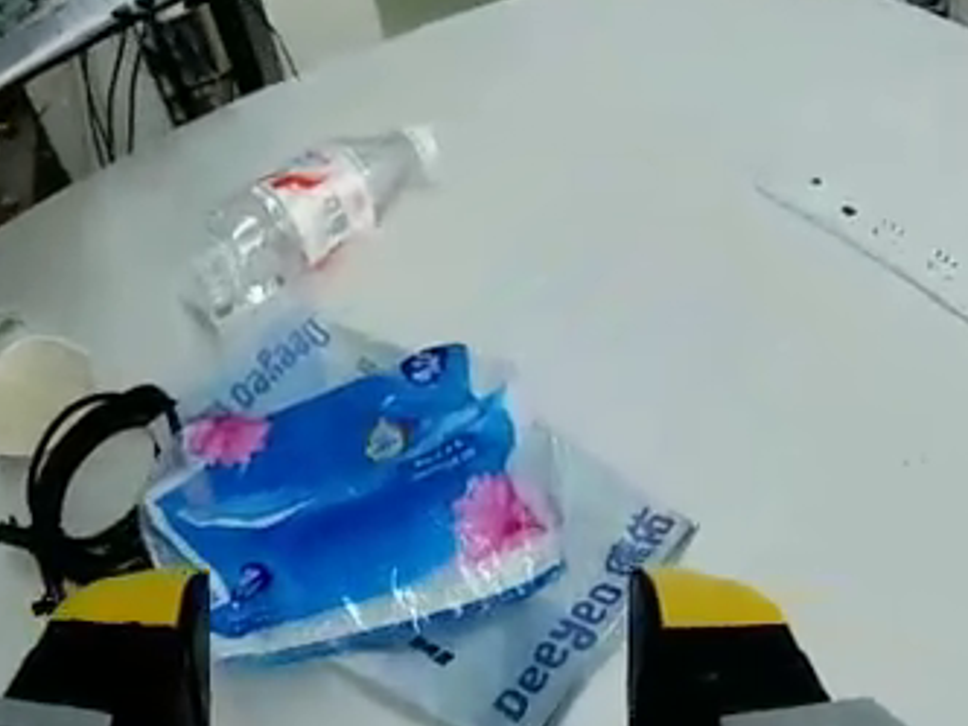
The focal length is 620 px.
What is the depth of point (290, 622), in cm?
18.7
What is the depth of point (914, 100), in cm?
38.3
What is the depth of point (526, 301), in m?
0.308
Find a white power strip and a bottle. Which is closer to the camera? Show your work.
White power strip: pixel (881, 237), depth ≈ 28.1 cm
Bottle: pixel (330, 193), depth ≈ 33.8 cm
Depths: 28.1 < 33.8
Closer to the camera: white power strip
